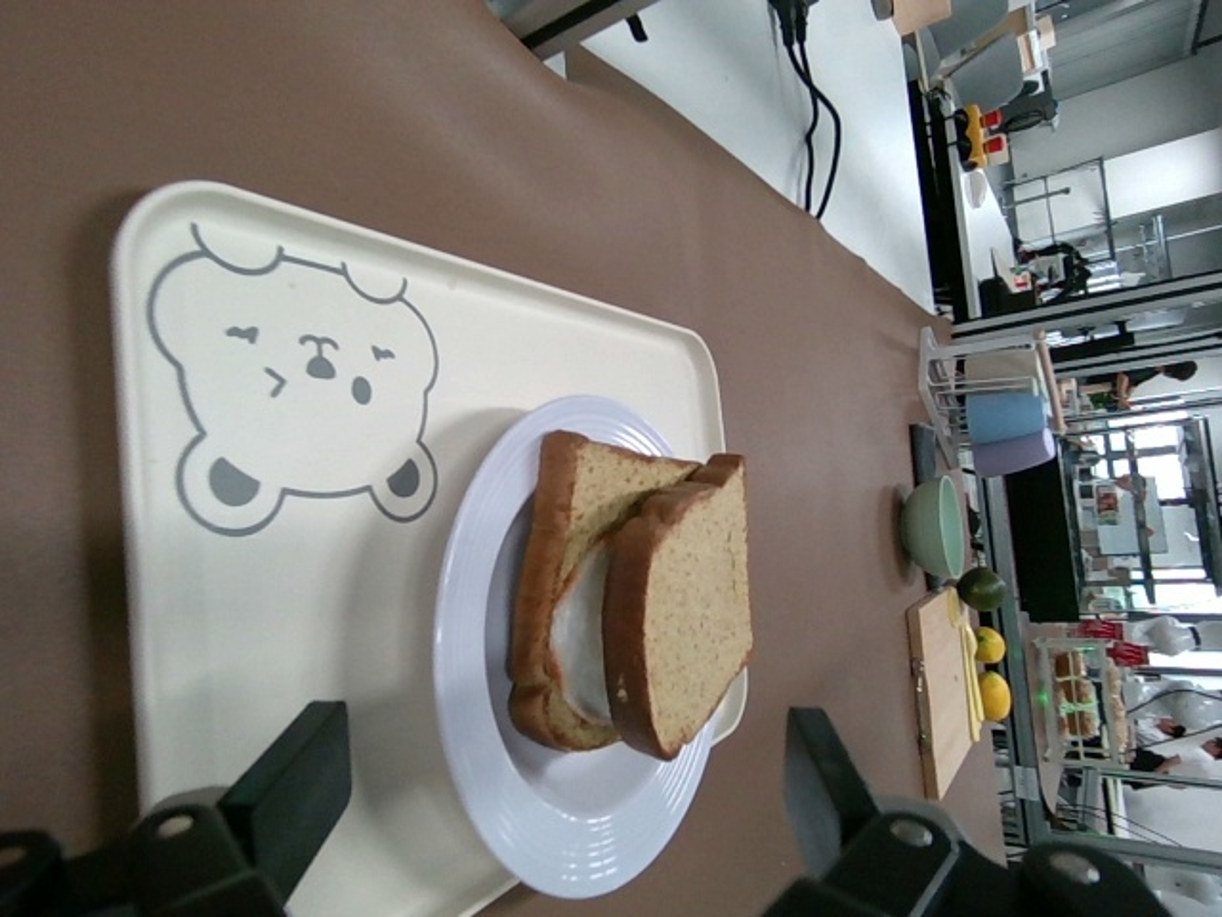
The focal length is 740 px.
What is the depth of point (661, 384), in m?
0.479
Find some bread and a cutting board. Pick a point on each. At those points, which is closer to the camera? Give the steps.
Bread: pixel (676, 602), depth ~ 31.4 cm
Cutting board: pixel (936, 640), depth ~ 98.8 cm
Depths: 31.4 < 98.8
Closer to the camera: bread
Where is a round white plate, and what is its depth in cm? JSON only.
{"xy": [575, 822], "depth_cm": 32.3}
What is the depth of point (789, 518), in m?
0.642
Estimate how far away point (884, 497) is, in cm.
91.2
